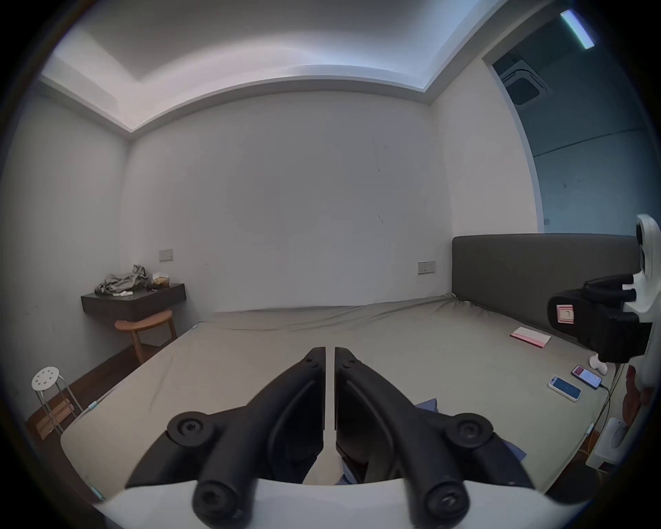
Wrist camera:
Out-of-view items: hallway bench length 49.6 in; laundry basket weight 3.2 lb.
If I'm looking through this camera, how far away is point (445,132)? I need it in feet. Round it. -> 4 ft.
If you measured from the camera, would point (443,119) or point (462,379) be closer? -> Point (462,379).
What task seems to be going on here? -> A robot gripper seems to be reaching over the bed, perhaps to handle the dark blue item beneath it.
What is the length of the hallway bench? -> 49.6 in
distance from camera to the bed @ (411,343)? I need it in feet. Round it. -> 3 ft.
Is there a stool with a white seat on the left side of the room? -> Yes, a small stool with a white seat stands on the left.
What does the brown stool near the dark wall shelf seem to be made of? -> Wood.
